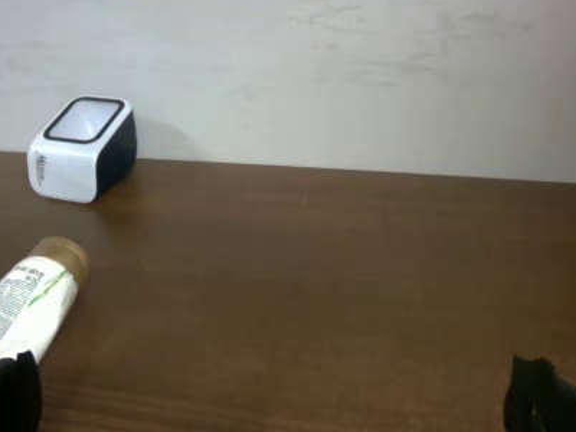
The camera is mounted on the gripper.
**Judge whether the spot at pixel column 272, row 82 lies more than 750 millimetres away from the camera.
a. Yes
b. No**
b.

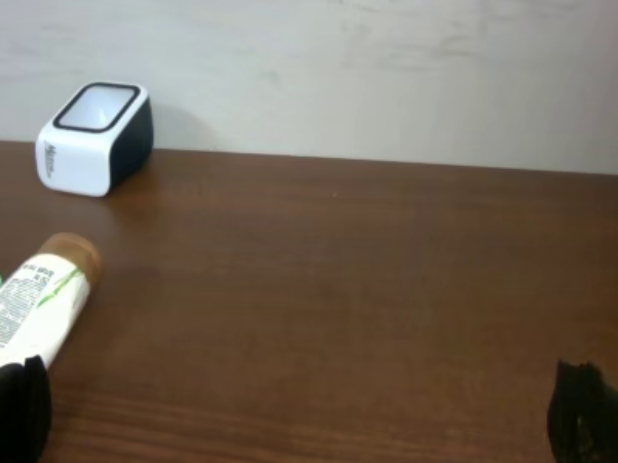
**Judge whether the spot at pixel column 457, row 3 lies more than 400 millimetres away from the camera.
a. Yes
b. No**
a.

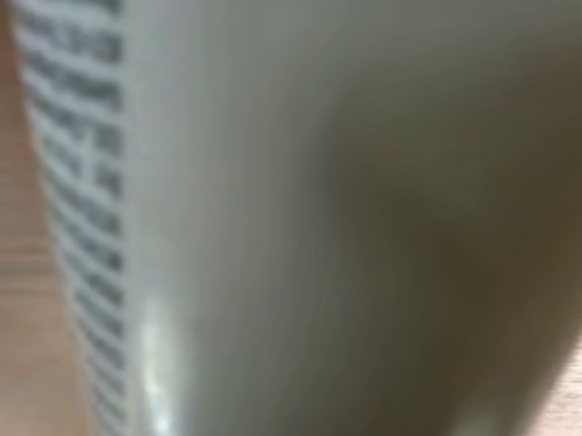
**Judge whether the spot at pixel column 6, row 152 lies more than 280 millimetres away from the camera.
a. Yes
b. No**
b.

